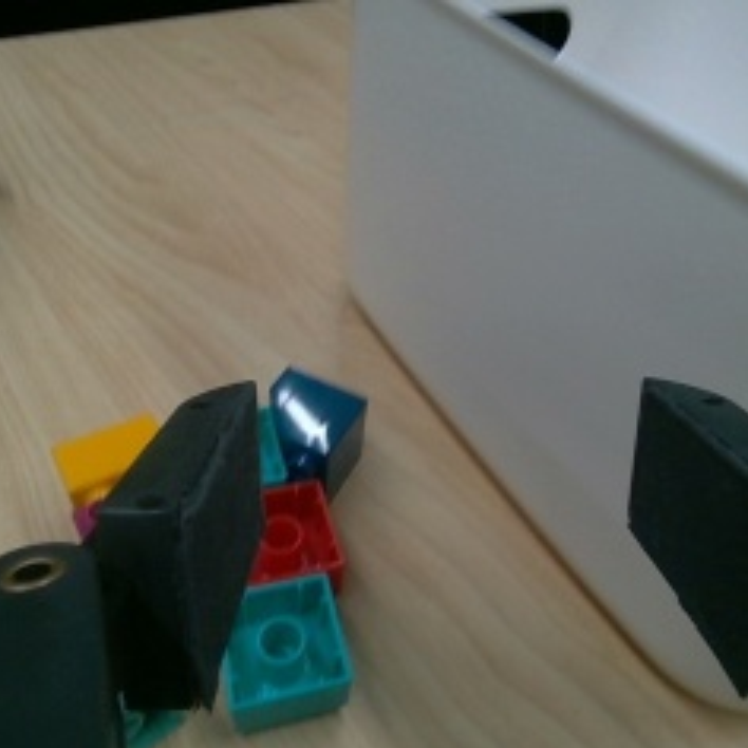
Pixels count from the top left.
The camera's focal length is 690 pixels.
From the red brick at (296, 534), how far is the yellow brick at (103, 457) (cm)?
6.3
From the dark blue brick at (318, 419), how far is the teal brick at (290, 648) (cm)?
7.1
would the dark blue brick at (318, 419) be more than 7.2 centimetres across
Answer yes or no.
No.
Which one's further back, the dark blue brick at (318, 419) or the teal brick at (290, 648)?
dark blue brick
